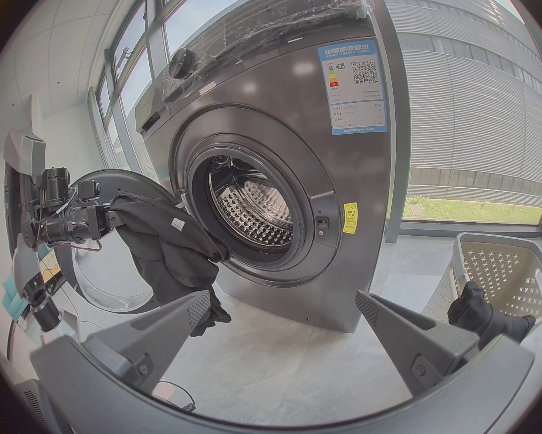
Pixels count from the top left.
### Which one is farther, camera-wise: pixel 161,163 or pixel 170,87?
Measured from the camera, the farther of pixel 161,163 and pixel 170,87 is pixel 161,163.

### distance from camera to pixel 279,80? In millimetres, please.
From the look of it, pixel 279,80 is 159 mm from the camera.

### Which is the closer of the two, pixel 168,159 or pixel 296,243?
The nearer to the camera, of pixel 168,159 and pixel 296,243, is pixel 296,243.

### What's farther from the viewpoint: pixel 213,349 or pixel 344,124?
Seen from the camera, of pixel 213,349 and pixel 344,124 the further one is pixel 213,349.

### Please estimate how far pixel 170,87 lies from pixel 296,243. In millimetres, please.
Going straight from pixel 170,87 to pixel 296,243 covers 402 mm.

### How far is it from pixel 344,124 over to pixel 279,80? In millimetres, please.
A string stretched from pixel 344,124 to pixel 279,80 would measure 99 mm.

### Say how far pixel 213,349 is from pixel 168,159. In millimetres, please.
Going straight from pixel 213,349 to pixel 168,159 covers 676 mm.

